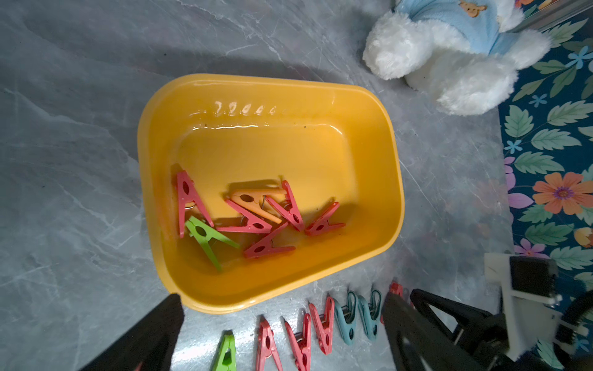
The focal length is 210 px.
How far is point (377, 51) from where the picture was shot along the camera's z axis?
0.268m

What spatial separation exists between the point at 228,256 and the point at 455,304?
0.852ft

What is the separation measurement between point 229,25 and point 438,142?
0.395 metres

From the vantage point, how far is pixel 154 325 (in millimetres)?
69

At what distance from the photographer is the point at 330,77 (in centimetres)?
29.4

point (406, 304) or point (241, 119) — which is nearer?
point (406, 304)

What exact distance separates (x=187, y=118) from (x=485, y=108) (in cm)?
33.1

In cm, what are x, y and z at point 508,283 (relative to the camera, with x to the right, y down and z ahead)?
(20.7, 8.5, 19.3)

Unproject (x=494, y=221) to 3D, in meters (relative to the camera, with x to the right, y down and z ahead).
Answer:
(0.455, 0.072, 0.454)

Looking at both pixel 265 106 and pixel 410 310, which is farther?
pixel 265 106

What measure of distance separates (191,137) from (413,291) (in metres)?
0.327

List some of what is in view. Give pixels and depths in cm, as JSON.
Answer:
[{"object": "yellow plastic storage box", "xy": [369, 192], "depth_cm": 26.3}]

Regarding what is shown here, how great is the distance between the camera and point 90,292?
0.167 meters

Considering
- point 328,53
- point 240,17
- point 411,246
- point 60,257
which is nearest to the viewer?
point 60,257

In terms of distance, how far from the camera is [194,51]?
21.9 cm

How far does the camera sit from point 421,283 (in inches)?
13.14

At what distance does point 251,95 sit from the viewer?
0.189m

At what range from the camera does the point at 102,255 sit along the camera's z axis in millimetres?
172
